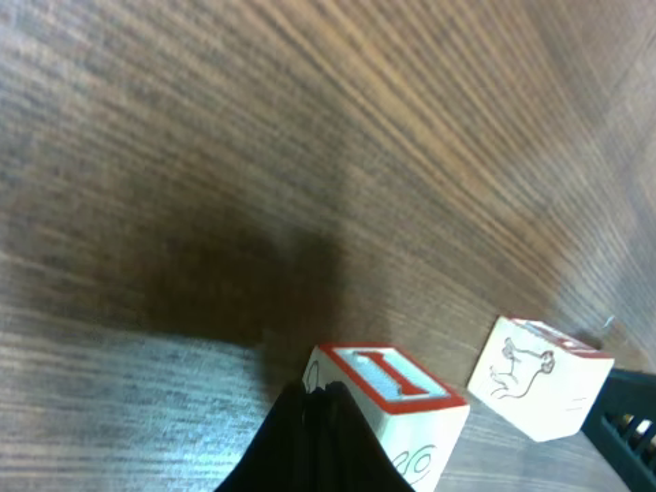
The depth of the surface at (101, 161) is 0.072 metres.
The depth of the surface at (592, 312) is 0.202 metres.
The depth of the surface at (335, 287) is 0.110 metres.
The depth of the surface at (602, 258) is 0.189 metres.
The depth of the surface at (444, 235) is 0.126 metres.
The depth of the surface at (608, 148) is 0.161 metres.
